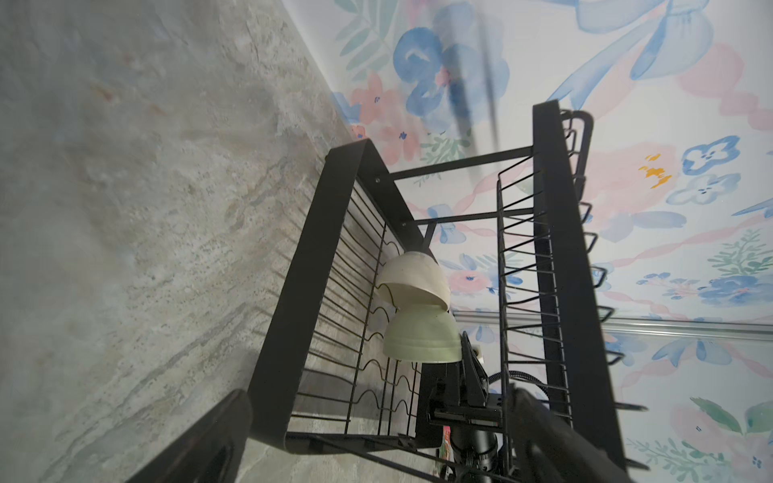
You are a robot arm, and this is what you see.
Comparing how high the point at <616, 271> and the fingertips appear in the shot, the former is higher.
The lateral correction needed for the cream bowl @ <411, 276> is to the right.
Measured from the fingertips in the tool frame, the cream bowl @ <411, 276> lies 0.041 m right, 0.108 m down and 0.242 m forward.
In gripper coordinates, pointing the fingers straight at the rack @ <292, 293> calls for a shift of 0.075 m left and 0.050 m down.
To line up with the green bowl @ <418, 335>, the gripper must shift right.
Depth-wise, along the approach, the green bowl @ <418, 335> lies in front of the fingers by 0.192 m.
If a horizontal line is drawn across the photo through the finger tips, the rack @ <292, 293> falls above it.
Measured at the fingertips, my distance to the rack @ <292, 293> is 0.157 m.
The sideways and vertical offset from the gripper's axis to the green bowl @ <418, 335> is 0.047 m right and 0.157 m down.
